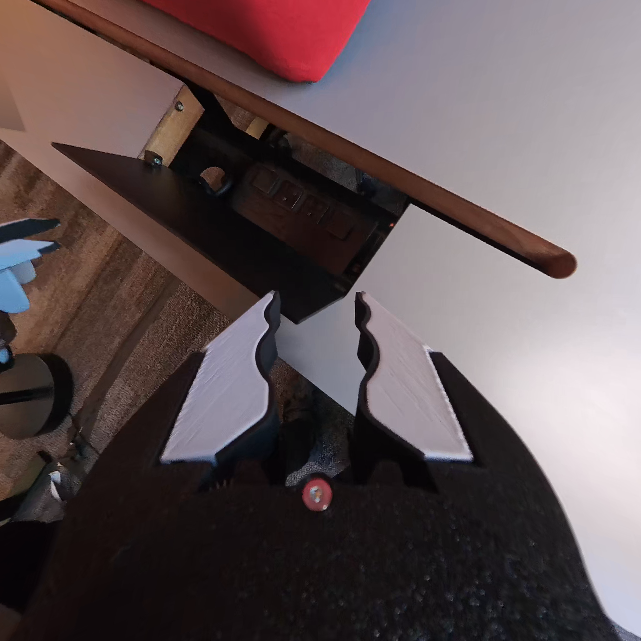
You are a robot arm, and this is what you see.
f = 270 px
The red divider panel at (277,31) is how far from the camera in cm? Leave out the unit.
19.1
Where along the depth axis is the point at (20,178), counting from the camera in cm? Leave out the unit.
139.2
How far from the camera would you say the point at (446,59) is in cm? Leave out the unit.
21.0
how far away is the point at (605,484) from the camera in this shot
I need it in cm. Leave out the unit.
16.4
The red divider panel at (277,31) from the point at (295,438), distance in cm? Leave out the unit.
89.5
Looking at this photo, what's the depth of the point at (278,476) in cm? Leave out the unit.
72.2
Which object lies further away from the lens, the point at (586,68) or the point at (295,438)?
point at (295,438)
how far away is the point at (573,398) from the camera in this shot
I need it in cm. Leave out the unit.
17.2
